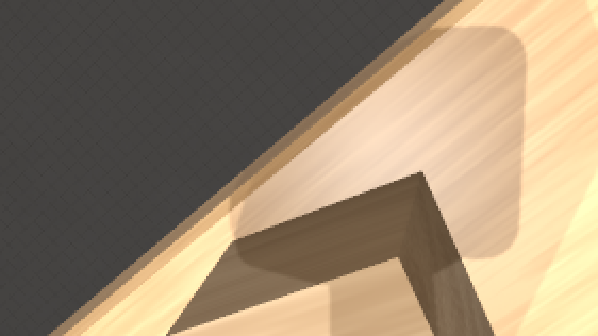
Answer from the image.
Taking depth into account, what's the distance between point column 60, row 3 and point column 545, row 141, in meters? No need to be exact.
0.93
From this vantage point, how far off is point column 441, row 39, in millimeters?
157
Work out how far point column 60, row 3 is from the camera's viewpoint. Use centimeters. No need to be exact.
103
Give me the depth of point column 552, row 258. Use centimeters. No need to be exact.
17
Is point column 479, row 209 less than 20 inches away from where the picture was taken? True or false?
True.
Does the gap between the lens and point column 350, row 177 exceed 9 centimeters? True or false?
True.
